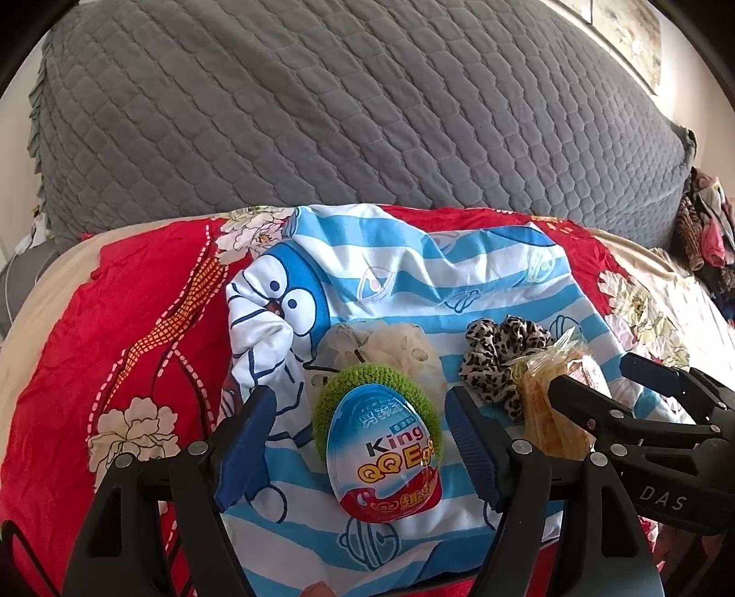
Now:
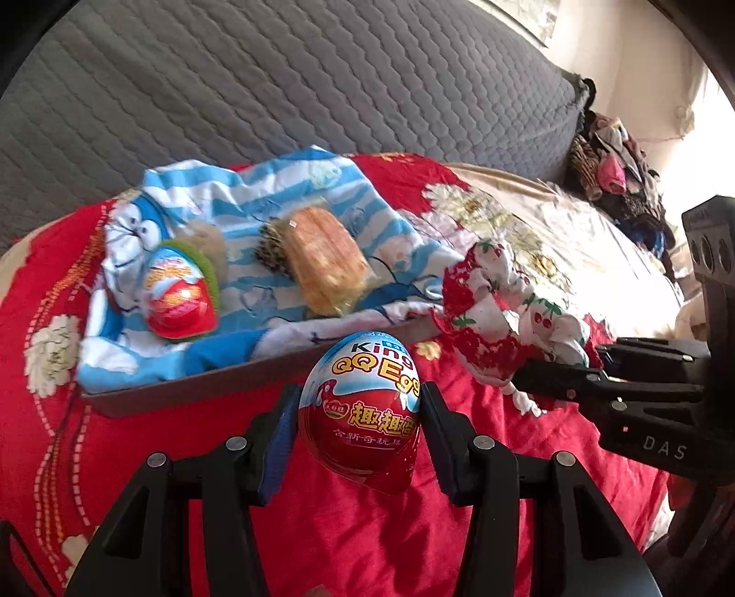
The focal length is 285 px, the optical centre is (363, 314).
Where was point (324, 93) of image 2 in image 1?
[483, 132]
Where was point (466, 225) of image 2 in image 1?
[639, 335]
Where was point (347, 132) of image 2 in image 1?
[502, 182]
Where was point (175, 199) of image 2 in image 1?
[348, 265]
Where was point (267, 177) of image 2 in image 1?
[479, 258]
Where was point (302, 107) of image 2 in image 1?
[460, 143]
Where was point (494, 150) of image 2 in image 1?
[623, 215]
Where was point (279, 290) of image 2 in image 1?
hidden
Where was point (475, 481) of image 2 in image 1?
on the gripper
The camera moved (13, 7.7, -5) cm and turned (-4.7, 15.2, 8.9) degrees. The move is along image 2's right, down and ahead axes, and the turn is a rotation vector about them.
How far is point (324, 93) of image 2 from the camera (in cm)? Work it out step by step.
In image 1: (483, 132)
Lens distortion: too large to triangulate
Depth by eye ≈ 44.3 cm
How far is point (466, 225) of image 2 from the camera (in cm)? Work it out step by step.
In image 1: (639, 335)
Lens distortion: too large to triangulate
Depth by eye ≈ 35.9 cm
